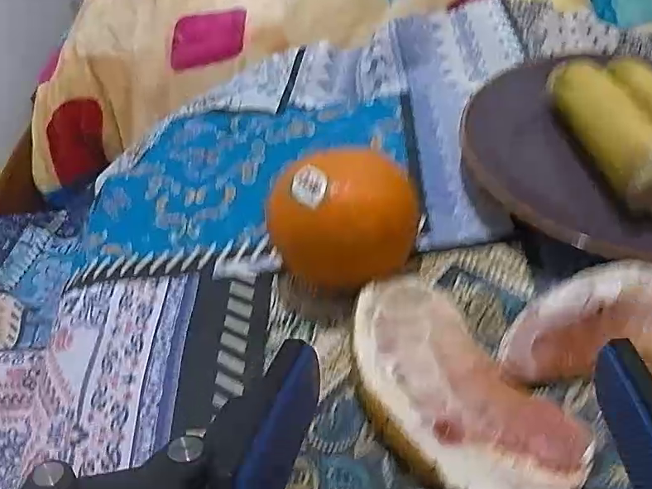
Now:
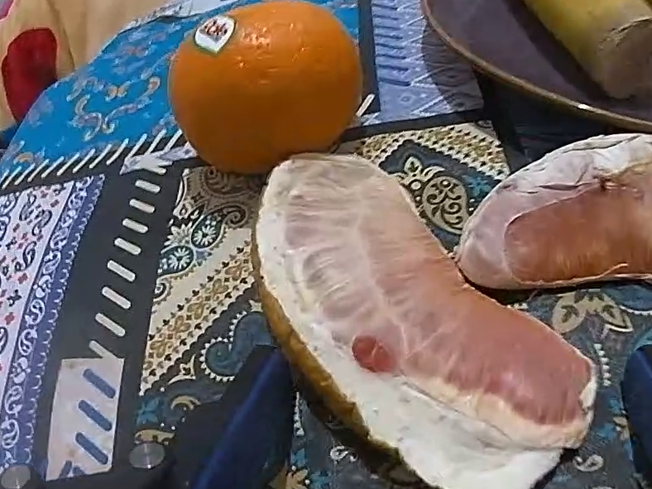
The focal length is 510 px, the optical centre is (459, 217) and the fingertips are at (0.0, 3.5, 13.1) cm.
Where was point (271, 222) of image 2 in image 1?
[364, 337]
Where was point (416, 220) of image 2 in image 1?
[465, 334]
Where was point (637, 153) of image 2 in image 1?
[627, 281]
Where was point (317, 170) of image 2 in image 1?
[391, 294]
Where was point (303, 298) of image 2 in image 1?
[395, 393]
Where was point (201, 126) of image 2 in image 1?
[299, 257]
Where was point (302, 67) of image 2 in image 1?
[378, 217]
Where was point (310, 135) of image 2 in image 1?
[383, 264]
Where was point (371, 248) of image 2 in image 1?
[438, 357]
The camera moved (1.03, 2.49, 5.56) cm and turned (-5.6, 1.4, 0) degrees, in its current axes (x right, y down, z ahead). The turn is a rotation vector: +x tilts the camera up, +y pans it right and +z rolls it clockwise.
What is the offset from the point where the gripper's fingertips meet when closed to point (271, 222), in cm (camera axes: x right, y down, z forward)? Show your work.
Same point in image 1: (364, 337)
Lens distortion: small
With the camera's turn undone = (364, 337) rotated by (5.6, -1.4, 0) degrees = (353, 286)
Shift in x = 353 - 271 = 82 px
Pixels from centre = 353 - 459 = -106 px
Depth = (focal length × move right - pixels from centre × move ahead) / shift = (510 × 1.03 - (-106) × 5.56) / 82 = (525.3 - (-589.36)) / 82 = 1114.66 / 82 = 13.6 cm
Right of the camera ≈ -5.2 cm
Down from the camera ≈ 0.1 cm
Offset = (right, down, depth) - fingertips = (-5.2, 0.1, 13.6) - (0.0, 3.5, 13.1) = (-5.2, -3.4, 0.5) cm
Between the fingers? no
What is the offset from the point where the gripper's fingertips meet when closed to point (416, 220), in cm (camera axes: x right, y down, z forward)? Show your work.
Same point in image 1: (465, 334)
Lens distortion: small
With the camera's turn undone = (465, 334) rotated by (5.6, -1.4, 0) degrees = (453, 283)
Shift in y = 283 - 220 = 63 px
Pixels from centre = 283 - 217 = 66 px
Depth = (focal length × move down - pixels from centre × move ahead) / shift = (510 × 2.49 - 66 × 5.56) / 63 = (1269.9 - 366.96) / 63 = 902.94 / 63 = 14.3 cm
Right of the camera = (x - centre x) × depth / focal length = (416 - 459) × 14.3 / 510 = -1.2 cm
Down from the camera = (y - centre y) × depth / focal length = (220 - 217) × 14.3 / 510 = 0.1 cm
Offset = (right, down, depth) - fingertips = (-1.2, 0.1, 14.3) - (0.0, 3.5, 13.1) = (-1.2, -3.4, 1.2) cm
Between the fingers? no
